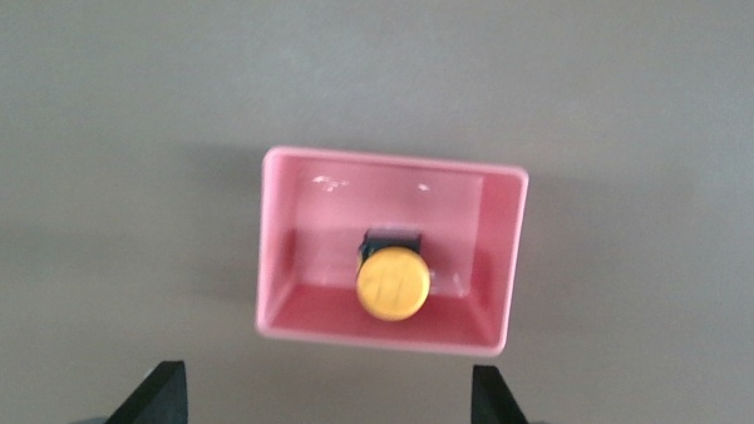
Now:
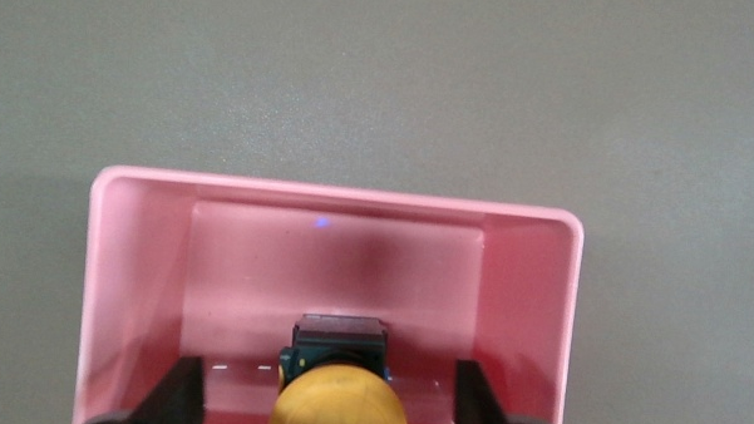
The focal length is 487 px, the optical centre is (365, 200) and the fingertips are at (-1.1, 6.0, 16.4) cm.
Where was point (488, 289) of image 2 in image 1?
[483, 212]
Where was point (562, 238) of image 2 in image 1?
[517, 184]
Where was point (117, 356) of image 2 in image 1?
[274, 246]
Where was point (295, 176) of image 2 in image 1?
[363, 144]
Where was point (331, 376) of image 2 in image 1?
[389, 252]
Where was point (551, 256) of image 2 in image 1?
[512, 194]
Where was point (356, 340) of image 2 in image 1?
[402, 240]
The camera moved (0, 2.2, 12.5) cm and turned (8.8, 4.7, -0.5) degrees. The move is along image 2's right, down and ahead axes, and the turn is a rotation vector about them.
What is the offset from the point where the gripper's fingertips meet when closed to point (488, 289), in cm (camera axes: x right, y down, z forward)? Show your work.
Match in image 1: (483, 212)
Lens distortion: small
With the camera's turn undone = (483, 212) rotated by (-8.8, -4.7, 0.5) degrees = (442, 288)
Parallax in x = 442 - 488 = -46 px
Pixels from centre = 442 - 365 = 77 px
Depth = (focal length × move right - pixels from centre × move ahead) / parallax = (487 × 0 - 77 × 12.5) / (-46) = (0 - 962.5) / (-46) = -962.5 / (-46) = 20.9 cm
Right of the camera = (x - centre x) × depth / focal length = (488 - 365) × 20.9 / 487 = 5.3 cm
Down from the camera = (y - centre y) × depth / focal length = (289 - 200) × 20.9 / 487 = 3.8 cm
Offset = (right, down, depth) - fingertips = (5.3, 3.8, 20.9) - (-1.1, 6.0, 16.4) = (6.4, -2.2, 4.5) cm
Between the fingers? no
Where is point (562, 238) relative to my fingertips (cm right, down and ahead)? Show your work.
Match in image 1: (517, 184)
Lens distortion: small
With the camera's turn undone = (517, 184) rotated by (-8.8, -4.7, 0.5) degrees = (475, 260)
Parallax in x = 475 - 562 = -87 px
Pixels from centre = 475 - 365 = 110 px
Depth = (focal length × move right - pixels from centre × move ahead) / parallax = (487 × 0 - 110 × 12.5) / (-87) = (0 - 1375) / (-87) = -1375 / (-87) = 15.8 cm
Right of the camera = (x - centre x) × depth / focal length = (562 - 365) × 15.8 / 487 = 6.4 cm
Down from the camera = (y - centre y) × depth / focal length = (238 - 200) × 15.8 / 487 = 1.2 cm
Offset = (right, down, depth) - fingertips = (6.4, 1.2, 15.8) - (-1.1, 6.0, 16.4) = (7.5, -4.8, -0.6) cm
Between the fingers? no
